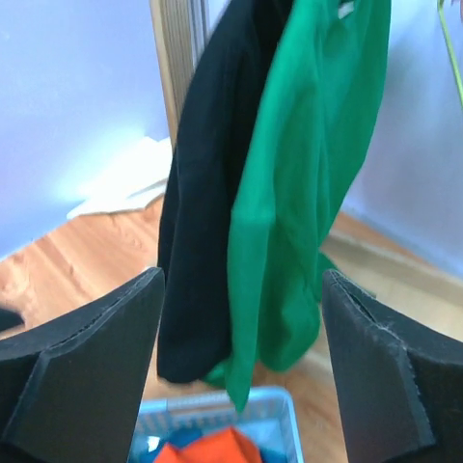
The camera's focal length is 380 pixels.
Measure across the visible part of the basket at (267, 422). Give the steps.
True size ≈ 16.7 cm
Edges: (153, 400), (297, 427)
Apparent size = √((297 - 153)² + (427 - 400)²) = 147 px
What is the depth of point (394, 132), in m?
0.621
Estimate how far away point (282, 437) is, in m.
0.479
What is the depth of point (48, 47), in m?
0.597
